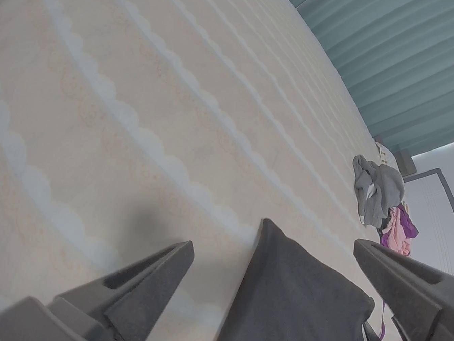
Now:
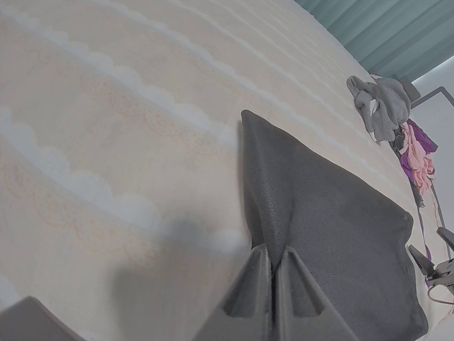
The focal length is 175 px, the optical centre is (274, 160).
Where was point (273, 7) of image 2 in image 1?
[309, 72]
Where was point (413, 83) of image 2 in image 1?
[413, 158]
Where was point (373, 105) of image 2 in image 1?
[370, 190]
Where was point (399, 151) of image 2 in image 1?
[382, 231]
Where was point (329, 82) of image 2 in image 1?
[338, 164]
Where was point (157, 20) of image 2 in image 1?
[209, 91]
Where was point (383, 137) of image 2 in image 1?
[371, 222]
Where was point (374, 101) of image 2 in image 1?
[373, 187]
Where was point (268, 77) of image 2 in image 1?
[291, 168]
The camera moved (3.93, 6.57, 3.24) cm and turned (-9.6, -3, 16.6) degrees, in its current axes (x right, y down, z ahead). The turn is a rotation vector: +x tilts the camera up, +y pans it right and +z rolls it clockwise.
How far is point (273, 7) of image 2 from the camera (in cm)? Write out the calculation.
Same point in image 1: (309, 72)
Lens distortion: too large to triangulate
Depth by eye ≈ 39.8 cm
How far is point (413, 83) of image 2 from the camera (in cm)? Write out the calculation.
Same point in image 1: (413, 158)
Lens distortion: too large to triangulate
Depth by eye ≈ 129.4 cm
